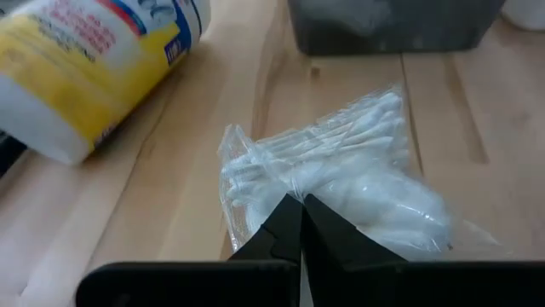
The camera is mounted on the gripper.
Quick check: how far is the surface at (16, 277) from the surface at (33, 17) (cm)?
20.1 centimeters.

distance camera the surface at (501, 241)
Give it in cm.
17.9 centimeters.

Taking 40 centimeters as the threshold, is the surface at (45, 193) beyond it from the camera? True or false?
False.

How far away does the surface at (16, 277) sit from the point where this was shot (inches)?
8.5 inches.

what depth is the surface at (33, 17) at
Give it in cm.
20.6 centimeters.

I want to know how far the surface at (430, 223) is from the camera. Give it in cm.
12.7 centimeters.

